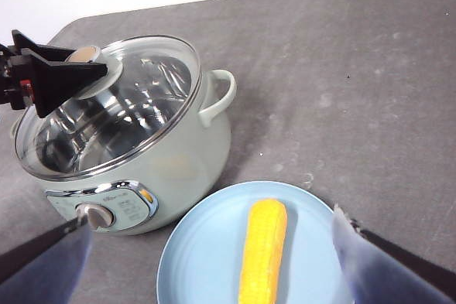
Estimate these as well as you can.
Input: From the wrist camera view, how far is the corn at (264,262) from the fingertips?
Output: 21.4 centimetres
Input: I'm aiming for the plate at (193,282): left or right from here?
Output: left
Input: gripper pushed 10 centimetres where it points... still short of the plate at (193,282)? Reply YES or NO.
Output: YES
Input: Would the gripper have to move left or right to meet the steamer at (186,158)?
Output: left
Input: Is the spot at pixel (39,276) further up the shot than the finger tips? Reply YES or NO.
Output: NO
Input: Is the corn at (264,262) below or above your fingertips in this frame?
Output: below
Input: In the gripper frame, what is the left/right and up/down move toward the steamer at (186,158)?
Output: left by 3.0 centimetres, down by 6.5 centimetres
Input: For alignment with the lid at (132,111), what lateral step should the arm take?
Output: left by 11.9 centimetres
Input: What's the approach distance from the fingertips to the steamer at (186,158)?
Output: 23.3 centimetres
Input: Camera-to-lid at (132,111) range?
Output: 51.0 centimetres
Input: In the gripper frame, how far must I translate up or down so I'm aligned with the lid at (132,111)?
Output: down by 5.1 centimetres
